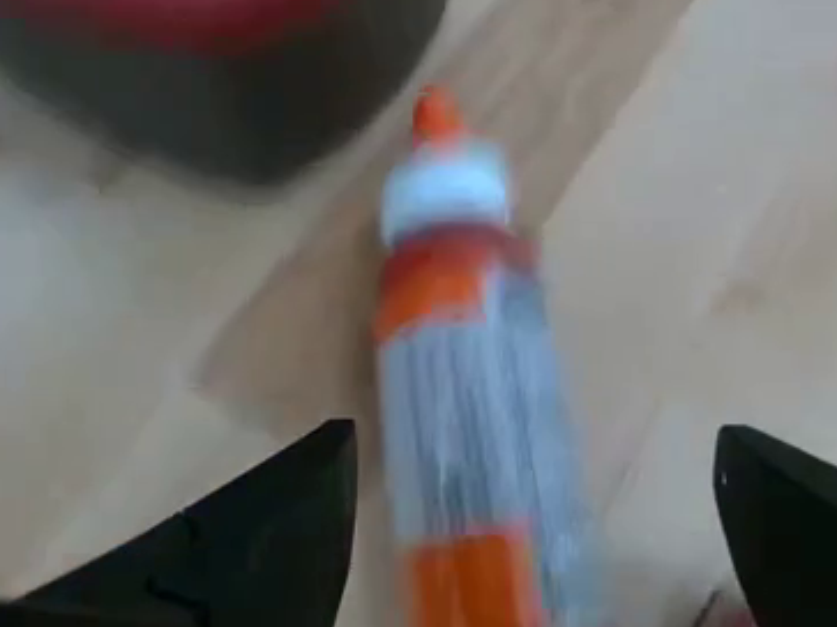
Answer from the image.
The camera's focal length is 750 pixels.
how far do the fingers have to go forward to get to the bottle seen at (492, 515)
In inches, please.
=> approximately 0.3 in
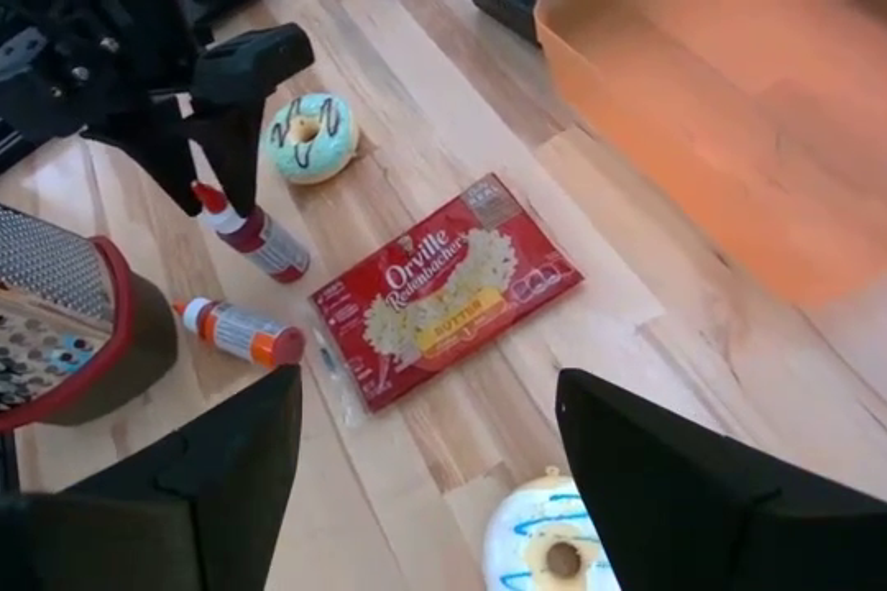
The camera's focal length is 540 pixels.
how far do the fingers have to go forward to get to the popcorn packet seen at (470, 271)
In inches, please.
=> approximately 9.7 in
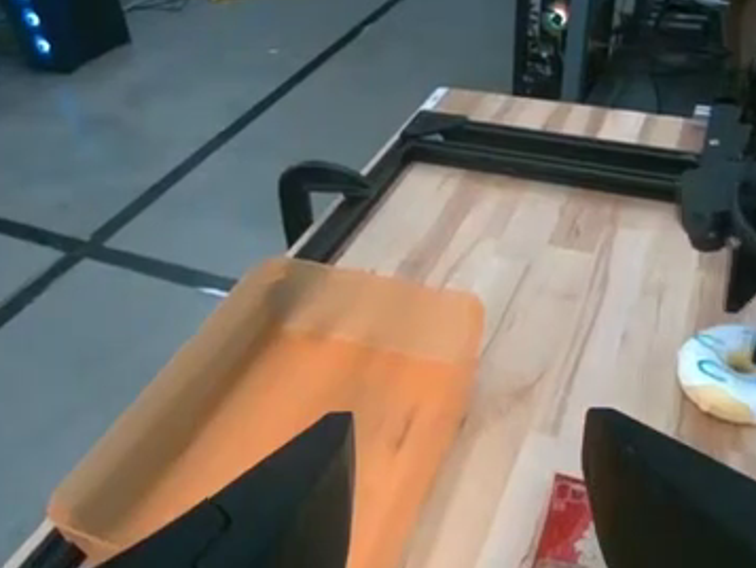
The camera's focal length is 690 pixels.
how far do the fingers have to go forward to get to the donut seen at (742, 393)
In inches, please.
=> approximately 12.6 in
